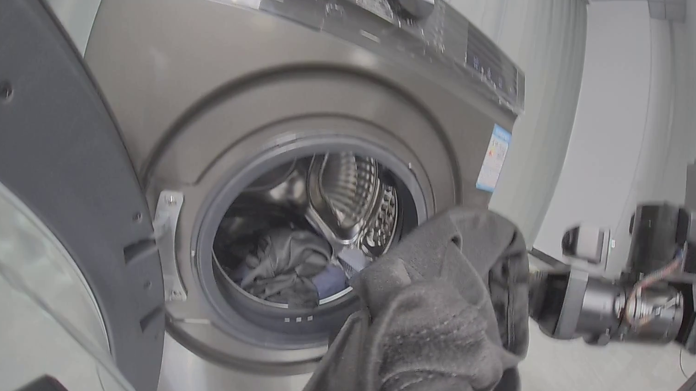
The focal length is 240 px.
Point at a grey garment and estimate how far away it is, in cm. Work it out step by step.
Location: (286, 260)
Edges: (247, 254), (318, 274)
Size in pixels = sqrt((318 - 247)^2 + (274 - 254)^2) = 74 px
Real size: about 13.6 cm
Distance = focal length * real size / size in pixels = 240 * 13.6 / 74 = 44.1 cm
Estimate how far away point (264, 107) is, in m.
0.210
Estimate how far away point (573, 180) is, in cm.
189.0
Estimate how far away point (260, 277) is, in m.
0.384
